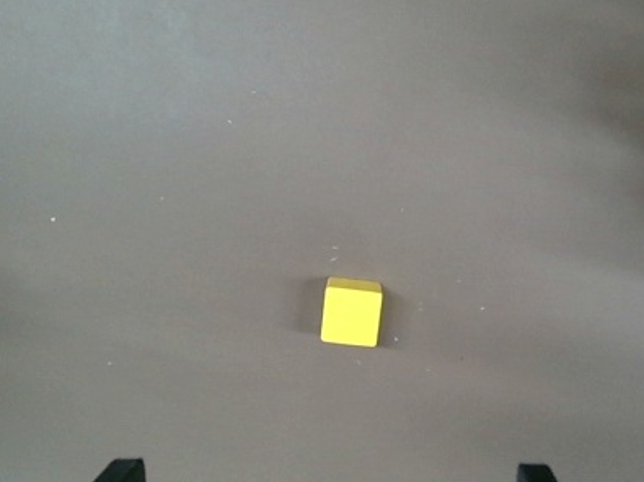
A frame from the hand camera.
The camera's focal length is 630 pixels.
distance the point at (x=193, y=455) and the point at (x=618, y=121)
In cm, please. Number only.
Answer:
51.6
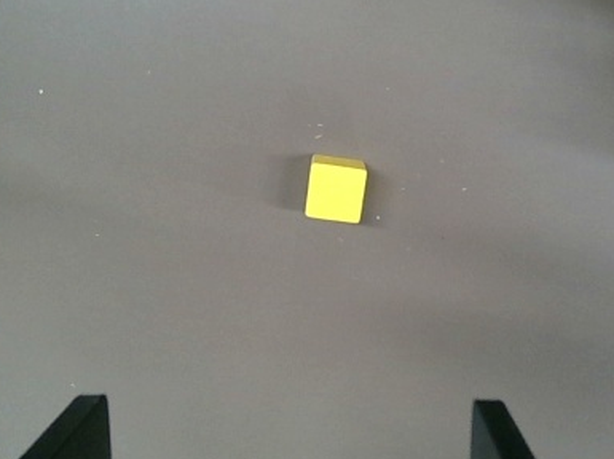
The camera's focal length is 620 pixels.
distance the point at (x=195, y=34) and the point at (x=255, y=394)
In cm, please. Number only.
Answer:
36.8
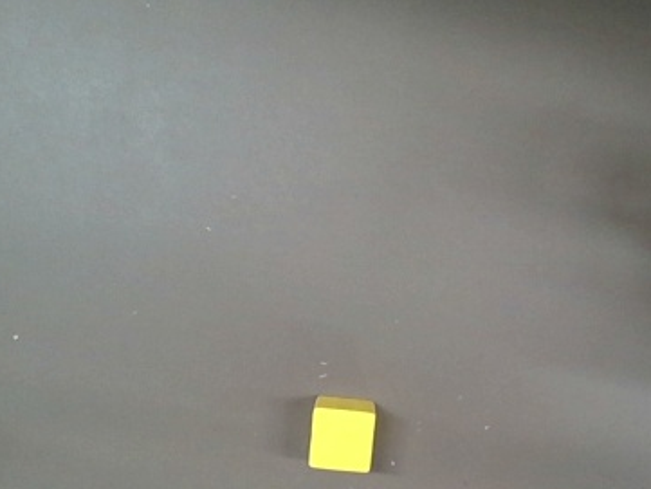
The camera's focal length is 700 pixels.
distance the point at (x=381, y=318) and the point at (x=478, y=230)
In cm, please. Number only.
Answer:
11.1
